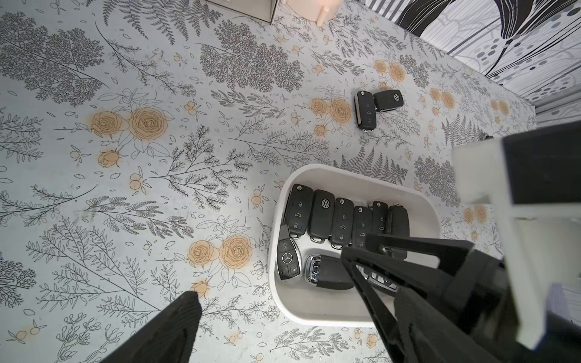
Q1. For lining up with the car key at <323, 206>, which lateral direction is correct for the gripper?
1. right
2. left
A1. 1

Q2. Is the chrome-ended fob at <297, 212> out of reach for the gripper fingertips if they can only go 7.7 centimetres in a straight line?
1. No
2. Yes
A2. 2

